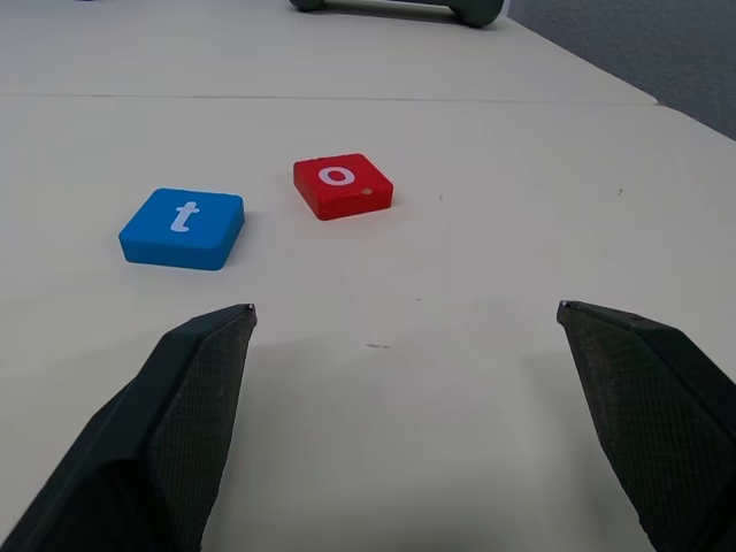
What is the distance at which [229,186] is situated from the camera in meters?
0.178

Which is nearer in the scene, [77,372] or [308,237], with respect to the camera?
[77,372]

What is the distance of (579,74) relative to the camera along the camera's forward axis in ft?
1.173

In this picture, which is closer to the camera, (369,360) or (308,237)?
(369,360)

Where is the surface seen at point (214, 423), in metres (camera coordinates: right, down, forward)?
(-0.025, 0.025, 0.076)

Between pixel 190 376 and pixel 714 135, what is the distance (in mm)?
336

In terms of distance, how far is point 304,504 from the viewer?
0.086 metres

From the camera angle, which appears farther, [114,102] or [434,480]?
[114,102]

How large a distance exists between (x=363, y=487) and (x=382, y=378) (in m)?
0.028

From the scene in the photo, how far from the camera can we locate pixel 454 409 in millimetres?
105

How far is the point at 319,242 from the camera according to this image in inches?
6.14

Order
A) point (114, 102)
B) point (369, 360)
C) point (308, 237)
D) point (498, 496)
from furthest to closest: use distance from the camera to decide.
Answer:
point (114, 102) > point (308, 237) > point (369, 360) > point (498, 496)

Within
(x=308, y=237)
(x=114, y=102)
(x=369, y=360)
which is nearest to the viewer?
(x=369, y=360)

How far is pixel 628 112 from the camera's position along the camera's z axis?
0.295m

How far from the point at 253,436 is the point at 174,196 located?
0.307ft

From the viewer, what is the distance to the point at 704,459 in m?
0.061

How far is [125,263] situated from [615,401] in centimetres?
13.4

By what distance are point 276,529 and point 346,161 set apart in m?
0.137

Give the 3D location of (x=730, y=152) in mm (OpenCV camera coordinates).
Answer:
(211, -70, 255)

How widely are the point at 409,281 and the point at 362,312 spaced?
0.021 meters

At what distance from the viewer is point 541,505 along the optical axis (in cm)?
8.8

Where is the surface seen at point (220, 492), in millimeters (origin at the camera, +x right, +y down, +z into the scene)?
(-27, 41, 84)

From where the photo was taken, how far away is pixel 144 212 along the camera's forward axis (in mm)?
143
